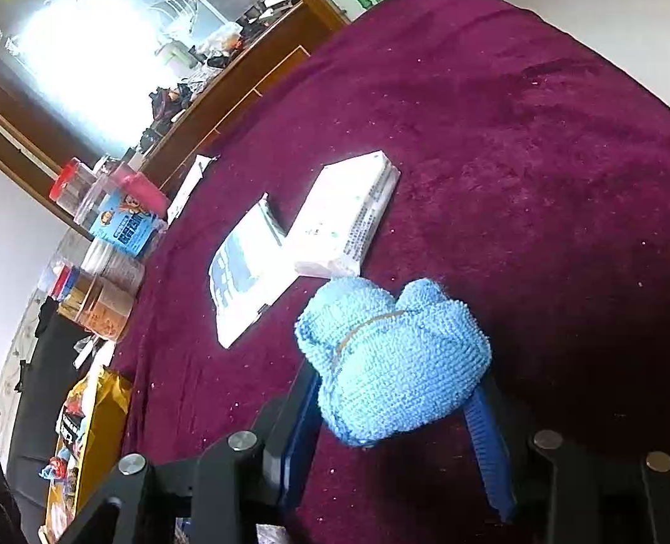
quick check: pixel 476,125 or pixel 145,316 closer to cam?

pixel 476,125

What distance separates the maroon tablecloth seen at 615,252 from the camera? Not visible? Then just say "null".

0.11 m

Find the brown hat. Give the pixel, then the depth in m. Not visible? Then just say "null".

null

Pixel 461,69 — depth?

0.24 m

